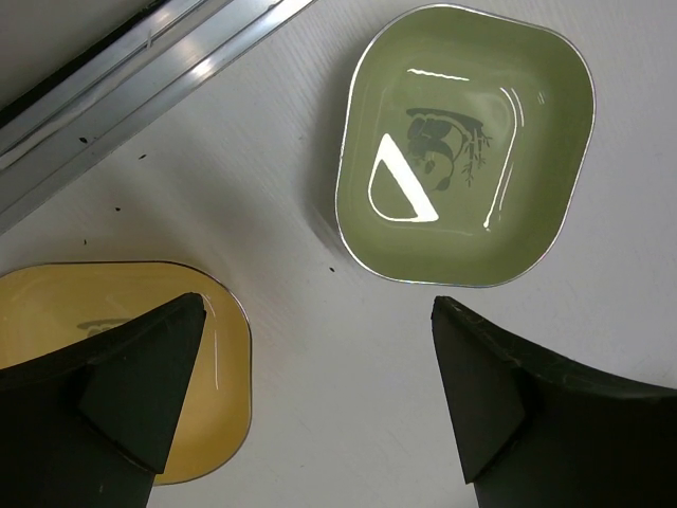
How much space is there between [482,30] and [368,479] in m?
0.320

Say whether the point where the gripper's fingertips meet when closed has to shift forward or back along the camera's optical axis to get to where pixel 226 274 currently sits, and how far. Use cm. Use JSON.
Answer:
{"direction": "forward", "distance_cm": 10.4}

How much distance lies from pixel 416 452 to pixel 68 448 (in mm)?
302

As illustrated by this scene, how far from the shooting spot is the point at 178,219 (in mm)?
238

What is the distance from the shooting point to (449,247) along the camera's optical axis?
270 millimetres

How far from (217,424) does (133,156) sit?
17.1 cm

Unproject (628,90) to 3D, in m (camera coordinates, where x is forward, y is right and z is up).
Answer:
(0.267, 0.194, 0.109)

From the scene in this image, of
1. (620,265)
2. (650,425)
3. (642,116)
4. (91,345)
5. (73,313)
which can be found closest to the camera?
(650,425)

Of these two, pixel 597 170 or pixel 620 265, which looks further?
pixel 620 265

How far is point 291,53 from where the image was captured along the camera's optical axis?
223 mm

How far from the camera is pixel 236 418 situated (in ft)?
0.831

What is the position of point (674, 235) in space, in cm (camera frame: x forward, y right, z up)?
(31.0, 26.0, 1.7)

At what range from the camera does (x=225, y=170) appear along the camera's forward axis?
0.771 ft

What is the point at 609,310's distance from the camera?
0.321 metres

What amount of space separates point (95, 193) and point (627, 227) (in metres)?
0.354

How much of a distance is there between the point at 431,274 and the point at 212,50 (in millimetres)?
178

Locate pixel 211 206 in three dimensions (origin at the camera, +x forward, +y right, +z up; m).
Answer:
(0.239, -0.069, 0.029)

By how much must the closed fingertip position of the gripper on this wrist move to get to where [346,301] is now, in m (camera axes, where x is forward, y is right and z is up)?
(0.125, 0.016, -0.012)

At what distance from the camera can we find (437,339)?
143 mm

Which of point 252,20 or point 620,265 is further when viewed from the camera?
point 620,265

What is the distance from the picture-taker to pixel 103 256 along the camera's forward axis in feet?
0.775

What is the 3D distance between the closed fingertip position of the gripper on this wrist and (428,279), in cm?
11.3

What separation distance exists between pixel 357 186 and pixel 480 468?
177mm

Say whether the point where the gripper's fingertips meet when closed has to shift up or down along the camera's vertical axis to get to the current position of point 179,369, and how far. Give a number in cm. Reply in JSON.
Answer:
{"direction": "down", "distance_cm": 1.8}

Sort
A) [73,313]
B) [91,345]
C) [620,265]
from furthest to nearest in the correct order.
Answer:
[620,265], [73,313], [91,345]

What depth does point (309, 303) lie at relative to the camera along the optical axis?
10.64 inches

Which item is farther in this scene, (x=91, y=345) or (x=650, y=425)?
(x=91, y=345)
